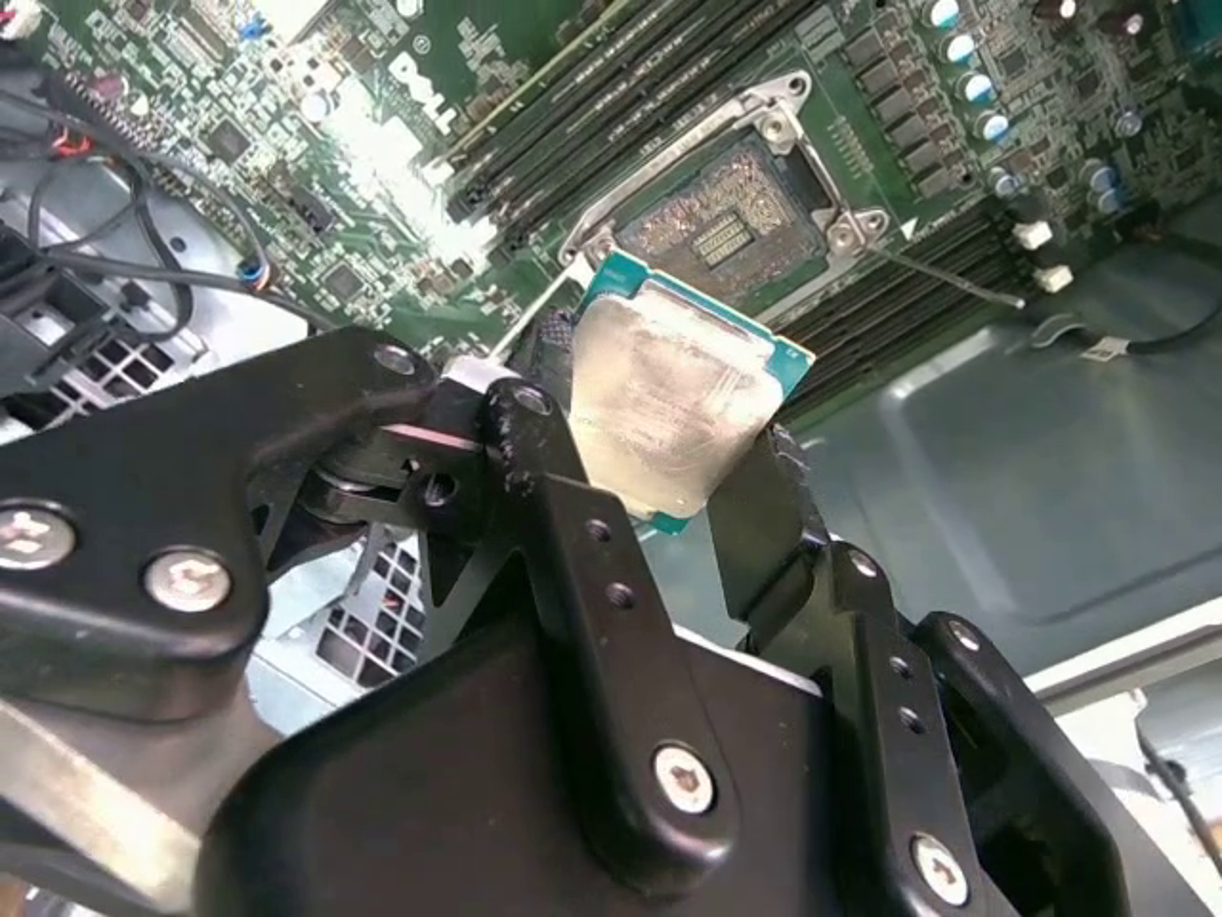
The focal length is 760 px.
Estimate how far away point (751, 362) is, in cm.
14.1
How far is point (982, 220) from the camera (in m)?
0.265
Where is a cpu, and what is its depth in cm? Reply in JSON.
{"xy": [671, 409], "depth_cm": 14.7}
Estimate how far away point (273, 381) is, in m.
0.088
